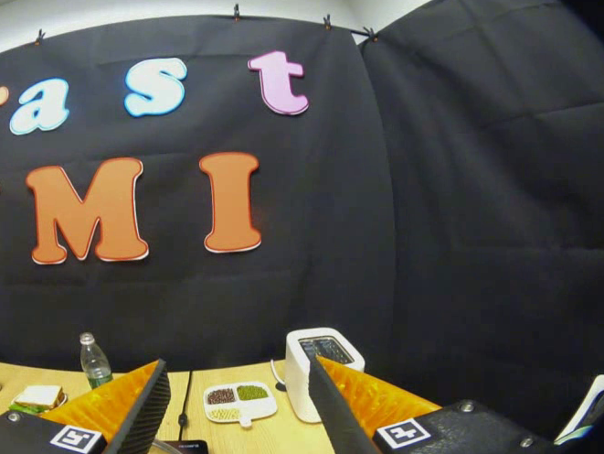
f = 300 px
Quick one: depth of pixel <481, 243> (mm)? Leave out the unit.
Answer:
745
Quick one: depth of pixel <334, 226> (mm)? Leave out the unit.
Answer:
929
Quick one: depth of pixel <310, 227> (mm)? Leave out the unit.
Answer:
890
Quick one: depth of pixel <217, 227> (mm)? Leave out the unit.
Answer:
781
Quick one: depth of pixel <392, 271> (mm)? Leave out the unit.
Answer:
1007
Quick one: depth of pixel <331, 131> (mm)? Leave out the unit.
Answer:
937
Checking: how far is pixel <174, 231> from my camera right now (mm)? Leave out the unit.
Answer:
732
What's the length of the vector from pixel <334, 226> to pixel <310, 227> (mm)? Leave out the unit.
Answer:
89
